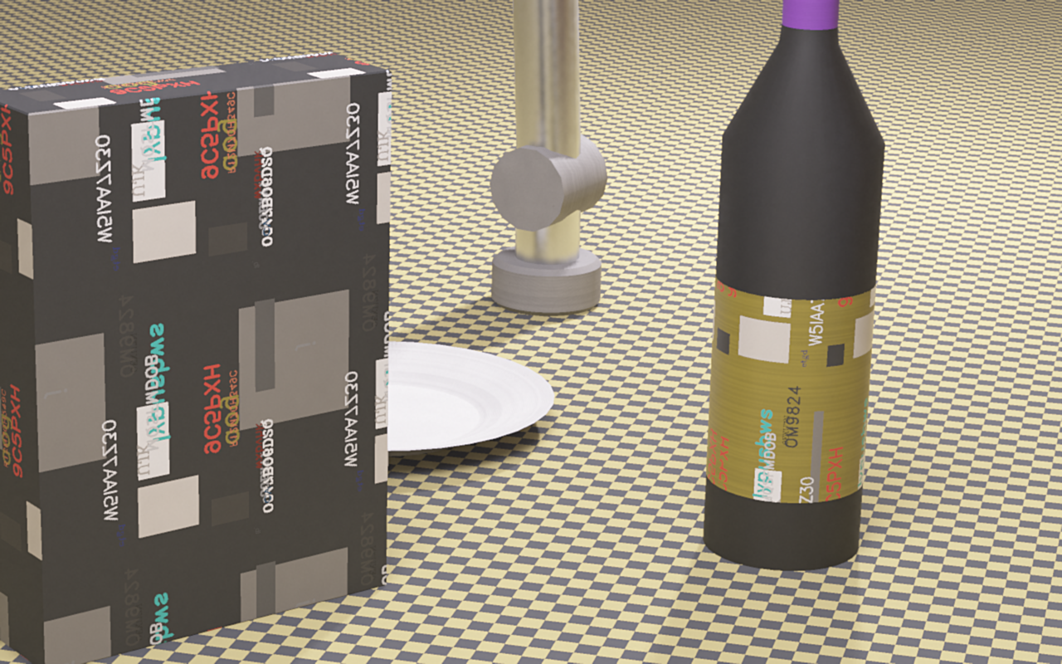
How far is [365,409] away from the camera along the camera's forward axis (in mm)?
1375

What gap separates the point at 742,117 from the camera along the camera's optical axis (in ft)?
4.62

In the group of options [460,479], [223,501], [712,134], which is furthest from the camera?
[712,134]

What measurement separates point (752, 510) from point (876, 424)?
0.27 metres

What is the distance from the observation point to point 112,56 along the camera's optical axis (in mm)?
2791

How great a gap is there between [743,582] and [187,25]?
169.6 cm

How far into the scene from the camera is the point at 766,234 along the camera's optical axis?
4.587 feet

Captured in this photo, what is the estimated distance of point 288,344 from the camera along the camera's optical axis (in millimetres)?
1335

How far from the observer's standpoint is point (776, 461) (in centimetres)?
143.1

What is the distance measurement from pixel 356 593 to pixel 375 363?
127 millimetres

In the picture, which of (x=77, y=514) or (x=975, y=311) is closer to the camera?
(x=77, y=514)

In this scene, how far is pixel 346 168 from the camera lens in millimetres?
1330

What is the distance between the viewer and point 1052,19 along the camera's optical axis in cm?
315.9

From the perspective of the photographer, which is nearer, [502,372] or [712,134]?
[502,372]

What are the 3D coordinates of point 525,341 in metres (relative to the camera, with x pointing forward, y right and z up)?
(1.847, -0.004, -0.007)

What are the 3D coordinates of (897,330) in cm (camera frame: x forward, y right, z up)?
(189.5, 26.3, 0.1)

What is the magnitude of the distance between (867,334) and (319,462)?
307mm
